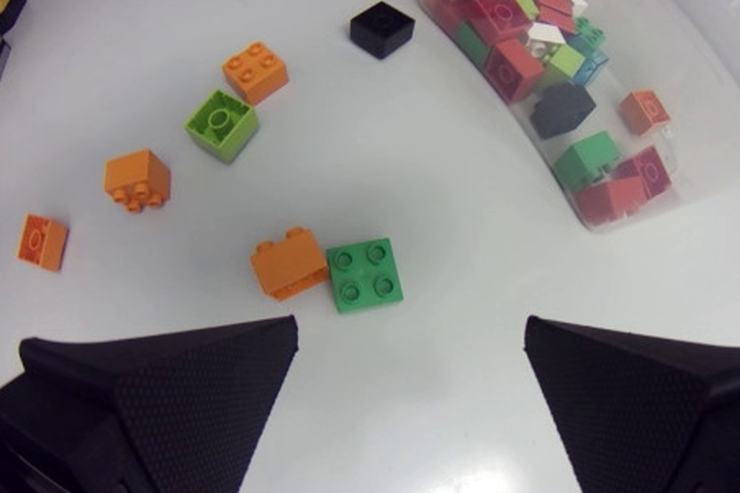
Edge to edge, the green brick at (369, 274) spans 3.3cm.
